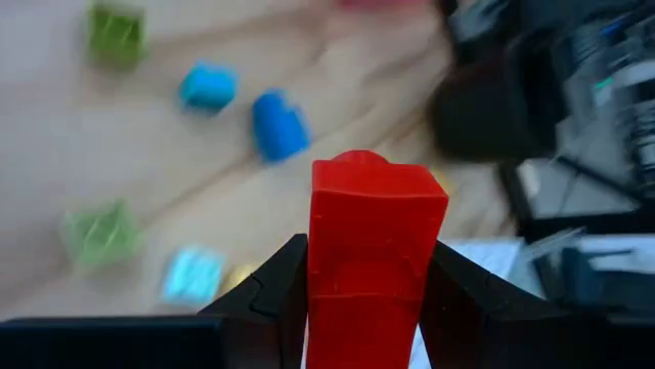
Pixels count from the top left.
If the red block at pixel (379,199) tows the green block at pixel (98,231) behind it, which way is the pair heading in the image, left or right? right
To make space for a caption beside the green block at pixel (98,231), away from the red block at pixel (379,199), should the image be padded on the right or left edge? left
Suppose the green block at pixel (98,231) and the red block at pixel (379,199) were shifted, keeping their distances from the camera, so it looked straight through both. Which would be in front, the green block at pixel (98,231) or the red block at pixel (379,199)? the red block
